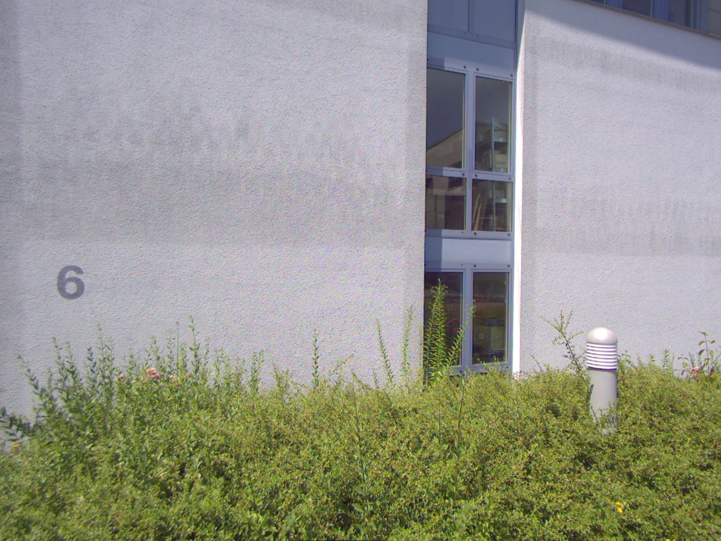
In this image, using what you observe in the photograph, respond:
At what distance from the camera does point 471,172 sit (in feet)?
25.1

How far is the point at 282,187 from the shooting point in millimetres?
6216

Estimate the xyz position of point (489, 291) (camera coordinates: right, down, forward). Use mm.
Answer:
(2466, 397, 8637)

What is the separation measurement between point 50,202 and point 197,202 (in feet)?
5.53

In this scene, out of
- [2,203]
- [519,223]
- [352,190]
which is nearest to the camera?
[2,203]

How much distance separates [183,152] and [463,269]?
185 inches

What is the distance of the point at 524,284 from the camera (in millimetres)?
7913

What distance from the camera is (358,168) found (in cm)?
666

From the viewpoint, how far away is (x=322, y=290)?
651 cm

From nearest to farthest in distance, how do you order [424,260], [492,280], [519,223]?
[424,260] → [519,223] → [492,280]

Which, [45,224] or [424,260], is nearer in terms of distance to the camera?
[45,224]

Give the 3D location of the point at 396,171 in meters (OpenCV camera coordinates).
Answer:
(0.55, -1.46, 6.89)

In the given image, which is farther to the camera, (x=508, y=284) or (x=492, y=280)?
(x=492, y=280)

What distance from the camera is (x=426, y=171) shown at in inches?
275

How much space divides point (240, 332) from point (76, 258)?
7.24 feet

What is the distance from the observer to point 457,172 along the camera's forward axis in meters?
7.54

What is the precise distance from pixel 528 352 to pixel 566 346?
871 millimetres

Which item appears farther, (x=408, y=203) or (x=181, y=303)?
(x=408, y=203)

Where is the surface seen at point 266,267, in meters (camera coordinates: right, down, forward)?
(-1.32, -0.05, 6.17)

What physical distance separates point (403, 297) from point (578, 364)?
3917 millimetres

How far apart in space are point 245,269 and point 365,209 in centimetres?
198

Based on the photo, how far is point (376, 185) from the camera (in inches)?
268

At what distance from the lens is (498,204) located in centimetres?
833
